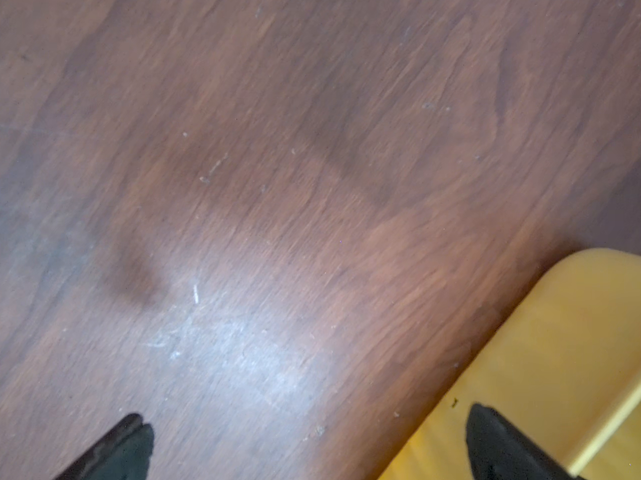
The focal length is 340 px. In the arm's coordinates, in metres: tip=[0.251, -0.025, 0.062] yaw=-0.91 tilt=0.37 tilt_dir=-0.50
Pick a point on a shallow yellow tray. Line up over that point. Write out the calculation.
Shallow yellow tray: pixel (631, 337)
Where the gripper would land: (276, 318)
Offset right in the image: about 0.127 m
Offset up in the image: about -0.003 m
Image right, in the arm's axes = (cos(yaw), sin(yaw)) = (cos(-0.91), sin(-0.91)) = (0.614, -0.790)
Image up, in the arm's axes = (-sin(yaw), cos(yaw)) = (0.790, 0.614)
Move = offset right * image right + offset up * image up = 0.127 * (0.614, -0.790) + (-0.003) * (0.790, 0.614) = (0.076, -0.102) m
Goal = tip + move = (0.251, -0.025) + (0.076, -0.102) = (0.327, -0.127) m
Length of the move = sqrt(0.076^2 + (-0.102)^2) = 0.127 m
Lined up before moving (within 0.02 m)? 0.127 >= 0.02, so no
